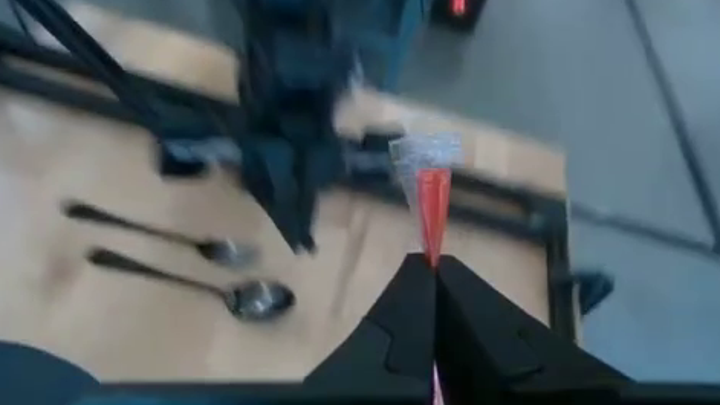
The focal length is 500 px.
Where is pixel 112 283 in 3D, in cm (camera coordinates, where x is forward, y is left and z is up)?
(51.2, 25.3, -8.3)

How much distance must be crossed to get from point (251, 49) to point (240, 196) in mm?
267

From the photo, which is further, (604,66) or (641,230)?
(604,66)

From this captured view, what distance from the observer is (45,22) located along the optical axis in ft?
1.803

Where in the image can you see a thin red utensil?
(428, 199)

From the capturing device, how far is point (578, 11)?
3.424 m

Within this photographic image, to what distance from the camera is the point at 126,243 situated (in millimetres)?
546

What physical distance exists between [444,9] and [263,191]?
2420 millimetres

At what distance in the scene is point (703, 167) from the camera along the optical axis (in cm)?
253.4

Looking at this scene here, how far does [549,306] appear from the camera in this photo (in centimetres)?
64.4

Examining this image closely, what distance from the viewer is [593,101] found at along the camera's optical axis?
104.87 inches

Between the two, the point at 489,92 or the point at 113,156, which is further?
the point at 489,92

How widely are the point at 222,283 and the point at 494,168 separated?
52.6 cm

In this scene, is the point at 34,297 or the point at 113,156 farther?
the point at 113,156

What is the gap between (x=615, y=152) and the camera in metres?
2.391

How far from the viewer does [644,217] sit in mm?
2115

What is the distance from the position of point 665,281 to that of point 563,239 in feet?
4.845

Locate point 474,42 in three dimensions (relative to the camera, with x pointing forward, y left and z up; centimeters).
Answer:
(272.8, -64.2, 89.8)
